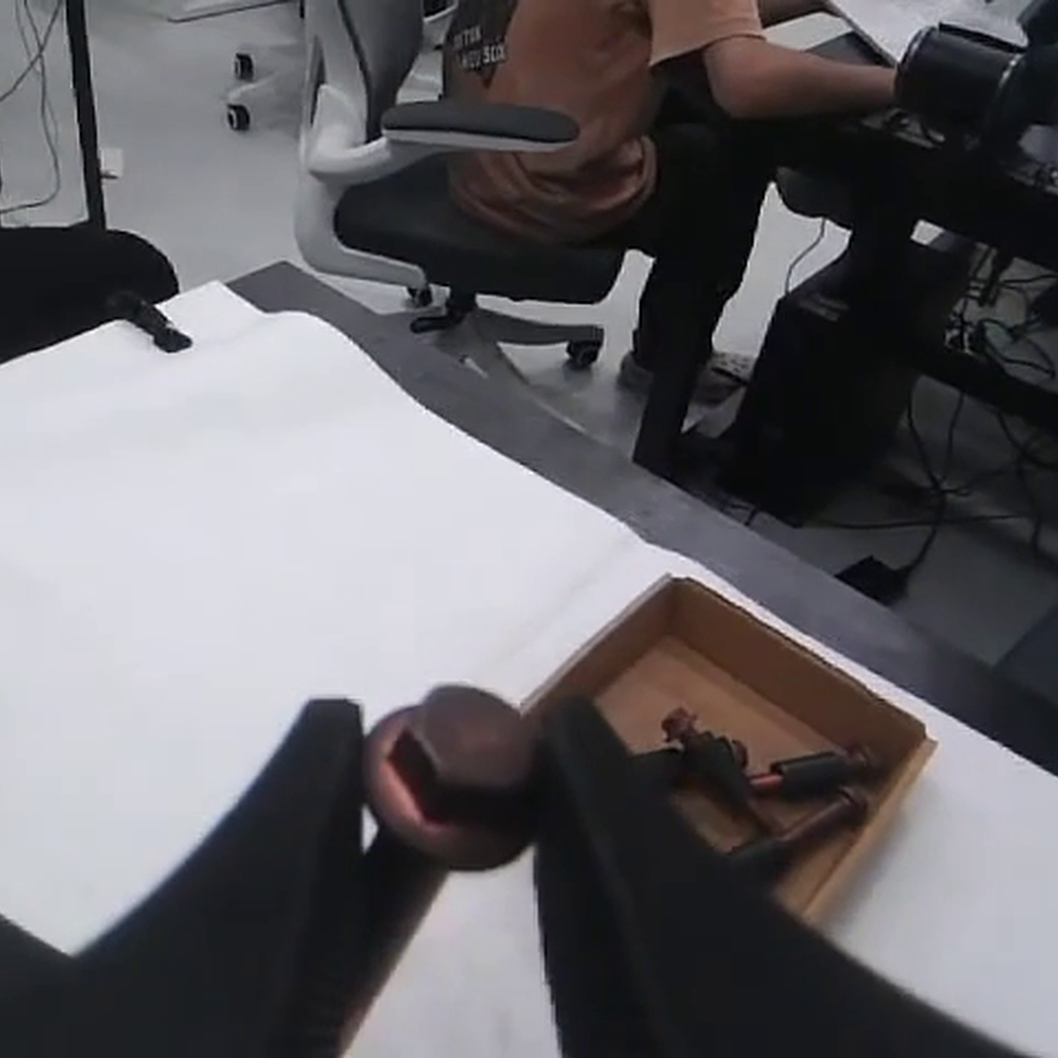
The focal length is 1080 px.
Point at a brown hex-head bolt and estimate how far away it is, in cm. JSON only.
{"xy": [452, 761], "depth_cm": 10.9}
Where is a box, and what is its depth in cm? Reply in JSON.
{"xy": [693, 651], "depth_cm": 59.9}
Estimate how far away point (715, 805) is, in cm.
52.5
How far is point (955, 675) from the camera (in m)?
0.62
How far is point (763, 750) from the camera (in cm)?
55.6
